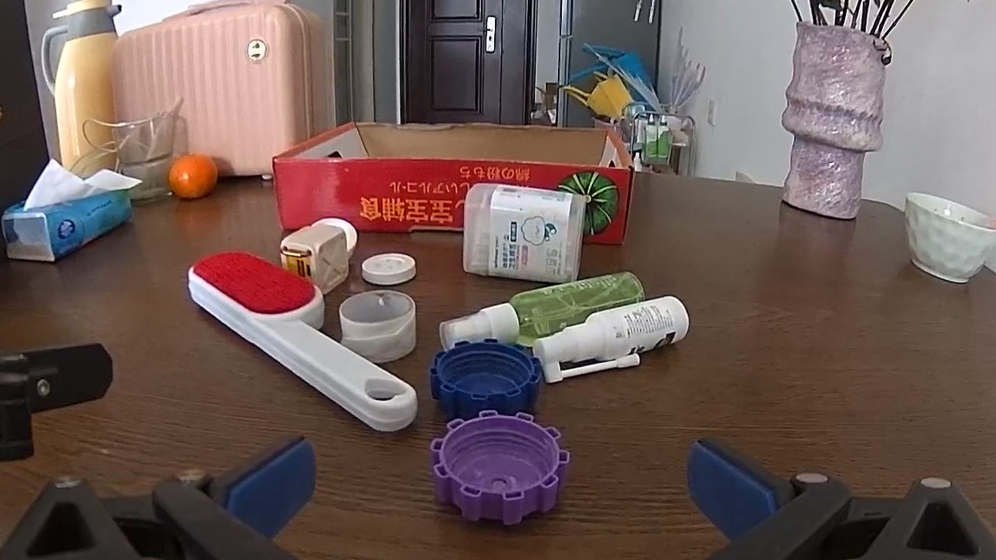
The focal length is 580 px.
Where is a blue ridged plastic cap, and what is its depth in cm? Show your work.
Location: (486, 377)
Endpoints: (430, 384), (541, 374)
Size in the image = sqrt((541 - 430)^2 + (384 - 374)^2) = 111 px
Physical size ≈ 5.3 cm
Distance = focal length * physical size / size in the image = 580 * 5.3 / 111 = 27.7 cm
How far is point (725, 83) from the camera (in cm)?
171.5
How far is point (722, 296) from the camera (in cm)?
40.8
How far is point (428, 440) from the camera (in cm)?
25.8
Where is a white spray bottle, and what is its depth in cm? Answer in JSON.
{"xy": [616, 332], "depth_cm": 30.9}
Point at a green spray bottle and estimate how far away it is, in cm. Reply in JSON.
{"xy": [563, 309], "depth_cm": 32.8}
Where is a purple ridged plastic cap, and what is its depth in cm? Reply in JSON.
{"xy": [499, 466], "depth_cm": 22.5}
